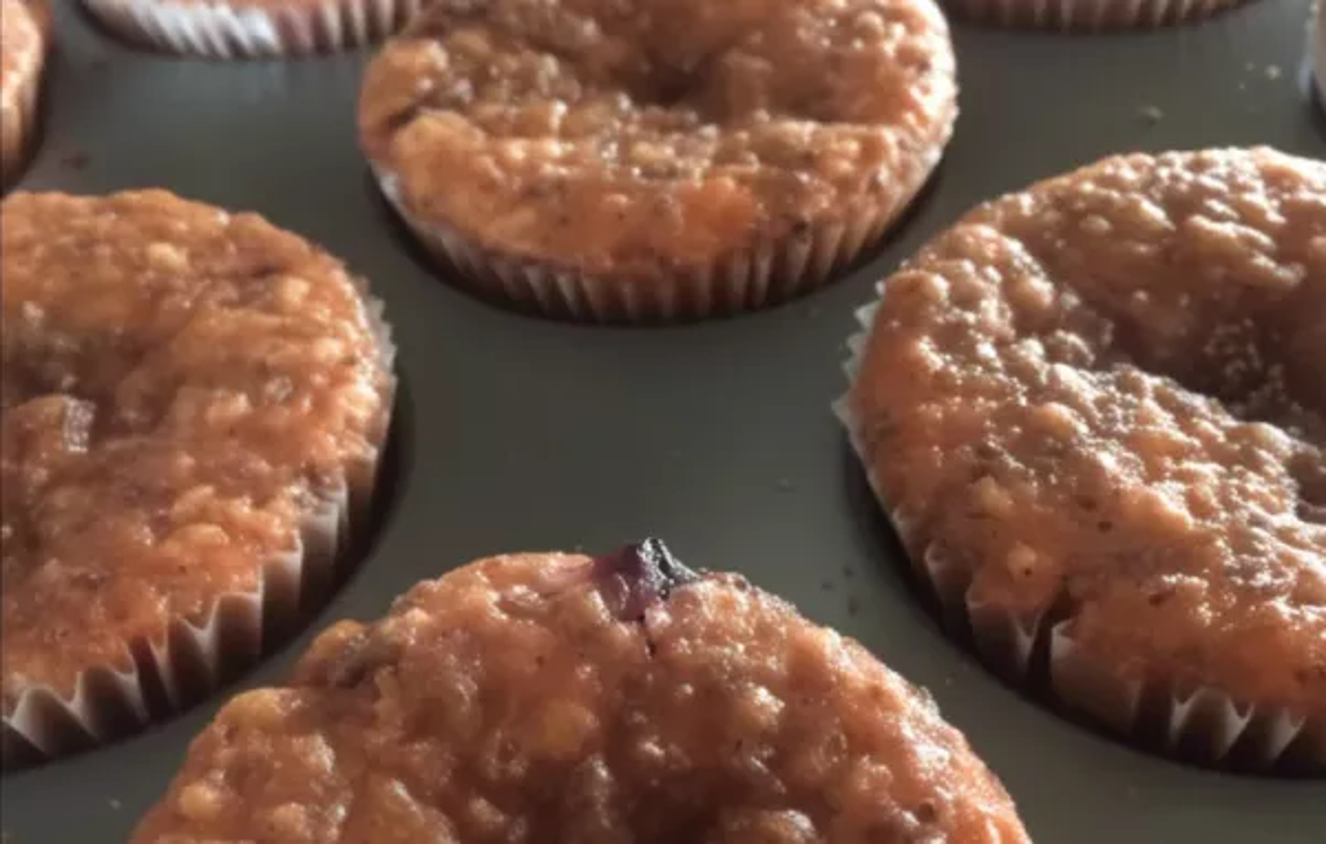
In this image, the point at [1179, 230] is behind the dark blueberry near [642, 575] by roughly 1.4 inches.
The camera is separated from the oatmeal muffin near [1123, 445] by 9.5 inches.
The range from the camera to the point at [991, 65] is 11.9 inches.
